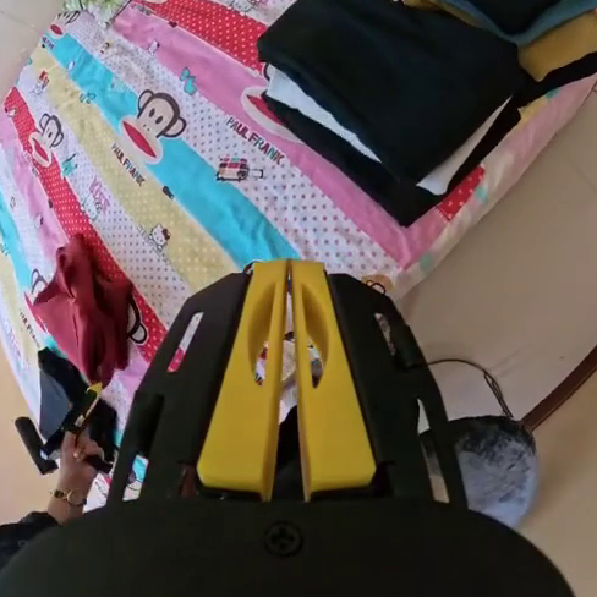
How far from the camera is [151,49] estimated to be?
0.69 m

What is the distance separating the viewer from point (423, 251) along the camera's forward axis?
1.762 feet

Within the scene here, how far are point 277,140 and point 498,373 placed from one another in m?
0.95

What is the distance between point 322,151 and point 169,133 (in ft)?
1.22

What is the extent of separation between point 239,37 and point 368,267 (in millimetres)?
567

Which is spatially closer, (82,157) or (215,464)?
(215,464)

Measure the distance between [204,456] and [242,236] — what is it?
576 millimetres

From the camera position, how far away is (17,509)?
34.87 inches

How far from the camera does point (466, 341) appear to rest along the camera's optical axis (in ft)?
3.30

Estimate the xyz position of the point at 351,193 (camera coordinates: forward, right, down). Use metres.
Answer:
(0.541, 0.089, -0.170)

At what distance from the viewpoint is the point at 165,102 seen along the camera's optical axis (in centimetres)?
67.0

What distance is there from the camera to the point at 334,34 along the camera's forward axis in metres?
0.36

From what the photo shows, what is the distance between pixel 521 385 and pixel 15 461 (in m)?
1.90

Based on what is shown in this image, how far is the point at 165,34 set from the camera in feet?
2.21

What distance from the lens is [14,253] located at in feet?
2.93

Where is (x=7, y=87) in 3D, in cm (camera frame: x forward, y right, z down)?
(91.9, -120.0, -85.8)

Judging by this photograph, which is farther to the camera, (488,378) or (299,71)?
(488,378)

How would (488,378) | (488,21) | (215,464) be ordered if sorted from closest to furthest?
(215,464) < (488,21) < (488,378)

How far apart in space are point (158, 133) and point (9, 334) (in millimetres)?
872

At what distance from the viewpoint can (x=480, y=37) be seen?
299 millimetres

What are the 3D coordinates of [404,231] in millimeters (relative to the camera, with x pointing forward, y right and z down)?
(524, 169, -104)

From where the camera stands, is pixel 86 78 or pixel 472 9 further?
pixel 86 78

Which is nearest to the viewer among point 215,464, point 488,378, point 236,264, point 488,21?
point 215,464
